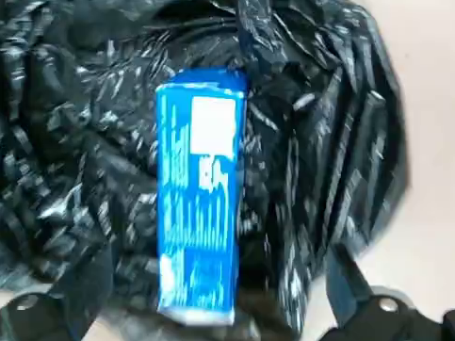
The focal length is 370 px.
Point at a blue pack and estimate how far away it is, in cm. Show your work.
Location: (203, 192)
Edge pixels: (157, 196), (238, 196)
Size in pixels = 238 - 157 = 81 px
Real size ≈ 5.5 cm
Distance from the camera = focal length * real size / size in pixels = 370 * 5.5 / 81 = 25.1 cm
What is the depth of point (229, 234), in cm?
25.2
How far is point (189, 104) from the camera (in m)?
0.225
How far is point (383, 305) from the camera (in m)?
0.095
